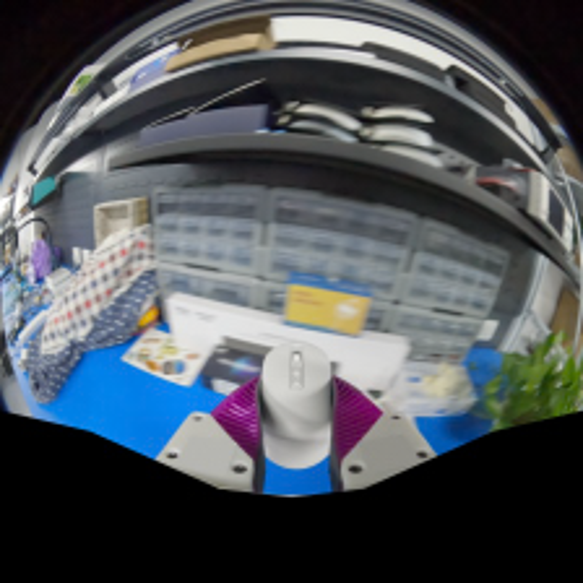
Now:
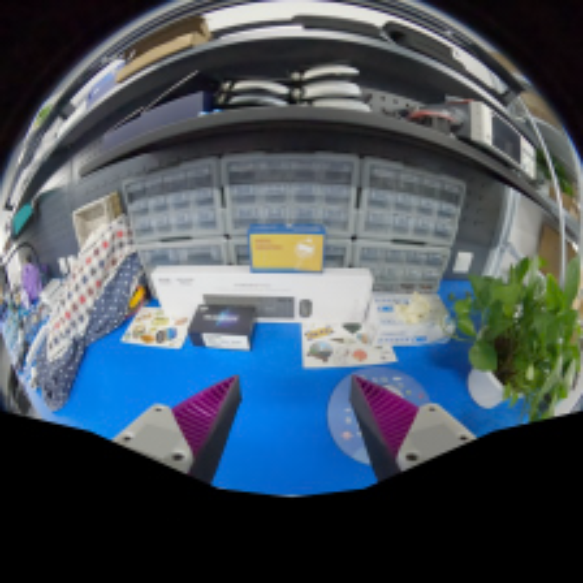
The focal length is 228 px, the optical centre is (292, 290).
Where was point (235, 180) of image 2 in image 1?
[282, 218]
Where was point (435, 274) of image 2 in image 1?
[464, 344]
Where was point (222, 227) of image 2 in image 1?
[257, 267]
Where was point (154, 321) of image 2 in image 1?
[163, 348]
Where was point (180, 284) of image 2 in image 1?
[200, 319]
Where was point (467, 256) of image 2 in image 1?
[492, 324]
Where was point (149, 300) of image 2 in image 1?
[161, 323]
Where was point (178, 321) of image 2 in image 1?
[189, 355]
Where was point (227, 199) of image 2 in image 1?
[270, 237]
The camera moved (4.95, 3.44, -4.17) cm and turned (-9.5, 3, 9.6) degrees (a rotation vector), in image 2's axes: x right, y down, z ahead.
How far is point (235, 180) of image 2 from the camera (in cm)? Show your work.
In image 1: (282, 218)
Lens distortion: too large to triangulate
Depth by eye ≈ 42.1 cm
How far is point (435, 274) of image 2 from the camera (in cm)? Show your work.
In image 1: (464, 344)
Lens distortion: too large to triangulate
Depth by eye ≈ 53.5 cm
